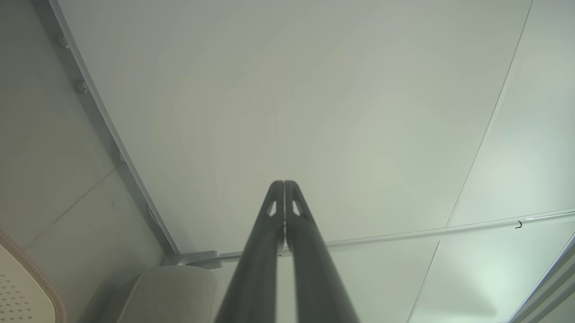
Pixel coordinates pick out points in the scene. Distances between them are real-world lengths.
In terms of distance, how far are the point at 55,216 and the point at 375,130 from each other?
0.880 meters

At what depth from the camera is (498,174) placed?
2.608 feet

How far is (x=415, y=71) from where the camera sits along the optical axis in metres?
0.592

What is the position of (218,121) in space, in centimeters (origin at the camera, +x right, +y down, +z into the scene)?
(-20.0, -14.5, 63.6)

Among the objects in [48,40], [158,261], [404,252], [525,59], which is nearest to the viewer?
[48,40]

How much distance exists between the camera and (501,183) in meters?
0.824

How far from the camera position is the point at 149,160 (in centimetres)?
68.8

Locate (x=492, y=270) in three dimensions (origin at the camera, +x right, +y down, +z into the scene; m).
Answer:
(1.114, 0.540, 1.135)

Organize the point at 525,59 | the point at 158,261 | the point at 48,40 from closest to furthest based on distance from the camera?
the point at 48,40, the point at 525,59, the point at 158,261

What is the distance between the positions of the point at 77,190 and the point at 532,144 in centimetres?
145.2

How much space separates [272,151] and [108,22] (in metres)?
0.517

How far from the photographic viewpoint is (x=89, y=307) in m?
0.550

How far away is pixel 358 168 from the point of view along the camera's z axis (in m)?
0.754

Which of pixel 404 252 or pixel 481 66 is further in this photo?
pixel 404 252

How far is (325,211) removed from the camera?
85.4 centimetres

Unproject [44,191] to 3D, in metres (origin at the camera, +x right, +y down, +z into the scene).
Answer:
(-0.558, 0.045, 0.473)

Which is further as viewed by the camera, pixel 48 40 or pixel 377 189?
pixel 377 189

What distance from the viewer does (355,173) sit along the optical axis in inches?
30.09

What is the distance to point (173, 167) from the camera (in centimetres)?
70.8

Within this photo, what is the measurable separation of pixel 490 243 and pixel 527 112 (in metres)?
0.662

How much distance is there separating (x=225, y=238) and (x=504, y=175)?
112.1 centimetres

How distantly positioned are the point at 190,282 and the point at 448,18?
965 mm

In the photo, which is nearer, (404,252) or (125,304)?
(125,304)
